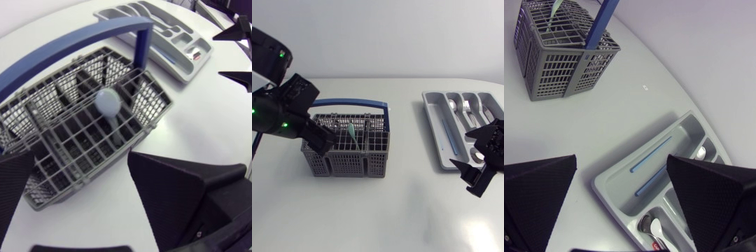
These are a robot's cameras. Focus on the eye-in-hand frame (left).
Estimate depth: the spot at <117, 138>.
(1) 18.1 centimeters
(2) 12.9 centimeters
1
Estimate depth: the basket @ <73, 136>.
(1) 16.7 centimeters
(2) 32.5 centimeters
1
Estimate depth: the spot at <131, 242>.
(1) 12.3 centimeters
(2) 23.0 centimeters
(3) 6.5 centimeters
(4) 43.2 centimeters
2
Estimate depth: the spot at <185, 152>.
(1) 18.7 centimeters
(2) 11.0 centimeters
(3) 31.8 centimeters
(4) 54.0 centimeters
3
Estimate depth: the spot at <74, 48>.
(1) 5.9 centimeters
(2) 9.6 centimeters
2
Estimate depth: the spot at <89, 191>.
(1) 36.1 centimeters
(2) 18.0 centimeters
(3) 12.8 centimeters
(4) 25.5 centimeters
4
